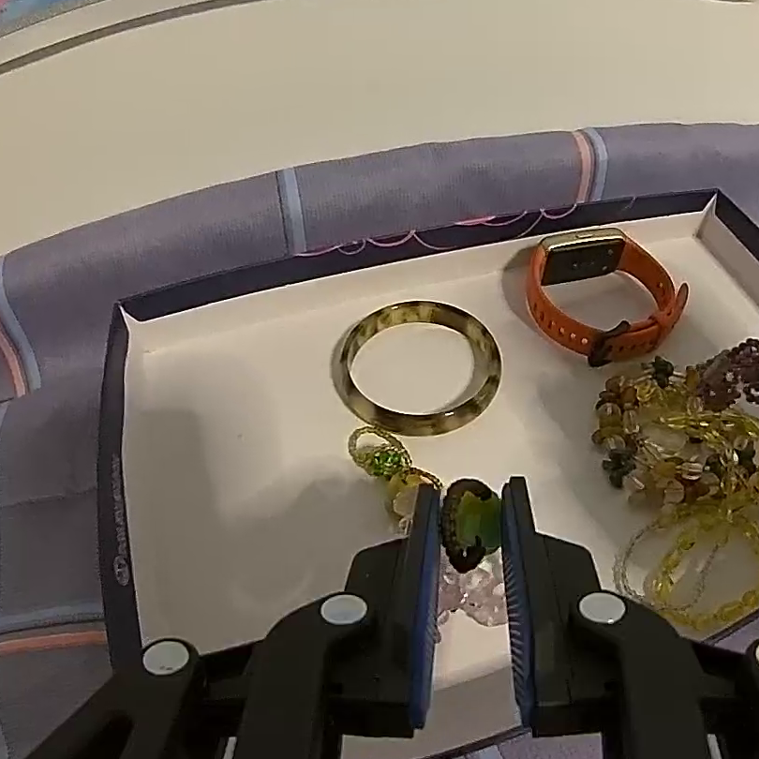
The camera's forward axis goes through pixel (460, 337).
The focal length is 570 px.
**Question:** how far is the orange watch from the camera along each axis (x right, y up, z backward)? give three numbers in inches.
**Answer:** (2.2, 1.8, -10.0)

